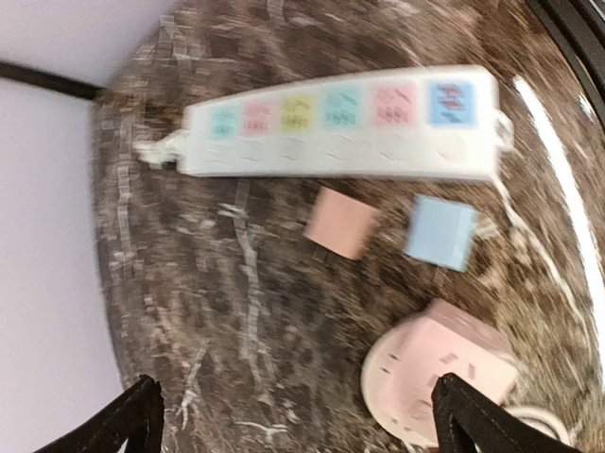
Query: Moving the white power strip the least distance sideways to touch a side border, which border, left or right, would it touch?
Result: Right.
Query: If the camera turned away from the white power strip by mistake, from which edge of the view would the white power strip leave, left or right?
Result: Right.
